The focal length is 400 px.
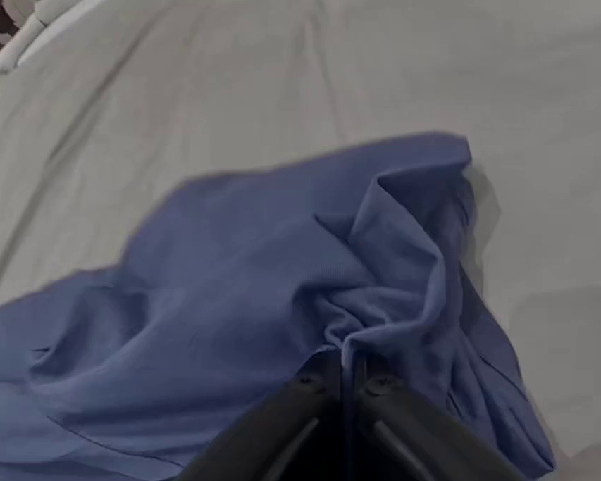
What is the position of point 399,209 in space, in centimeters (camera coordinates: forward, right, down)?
(14.4, 3.6, -1.1)

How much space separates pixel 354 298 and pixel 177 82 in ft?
0.953

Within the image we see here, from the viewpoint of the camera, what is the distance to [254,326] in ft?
0.477

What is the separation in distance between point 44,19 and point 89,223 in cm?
283.5

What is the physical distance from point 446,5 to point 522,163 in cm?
15.8

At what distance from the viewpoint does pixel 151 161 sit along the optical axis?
11.38 inches

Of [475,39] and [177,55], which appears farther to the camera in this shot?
[177,55]

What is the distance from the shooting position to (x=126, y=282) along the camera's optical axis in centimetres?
20.5

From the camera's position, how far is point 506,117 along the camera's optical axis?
18.2cm

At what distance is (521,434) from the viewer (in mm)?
115

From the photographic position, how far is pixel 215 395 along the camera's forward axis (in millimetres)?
147

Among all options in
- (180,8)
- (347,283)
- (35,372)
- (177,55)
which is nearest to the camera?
(347,283)

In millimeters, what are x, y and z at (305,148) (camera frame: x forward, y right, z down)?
(228, 2, -53)

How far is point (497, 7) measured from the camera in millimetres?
223

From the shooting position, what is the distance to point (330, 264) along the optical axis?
5.74 inches

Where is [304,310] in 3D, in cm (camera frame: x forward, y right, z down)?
(14.3, 0.1, 2.5)

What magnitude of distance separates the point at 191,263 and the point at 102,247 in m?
0.117

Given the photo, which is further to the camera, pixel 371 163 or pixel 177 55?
pixel 177 55

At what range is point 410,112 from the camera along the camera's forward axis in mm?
210

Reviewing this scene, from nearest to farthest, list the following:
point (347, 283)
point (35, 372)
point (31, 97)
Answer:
point (347, 283)
point (35, 372)
point (31, 97)

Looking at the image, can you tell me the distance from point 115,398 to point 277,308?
85mm

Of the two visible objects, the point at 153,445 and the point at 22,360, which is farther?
the point at 22,360

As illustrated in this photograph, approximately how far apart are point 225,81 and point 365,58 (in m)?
0.118
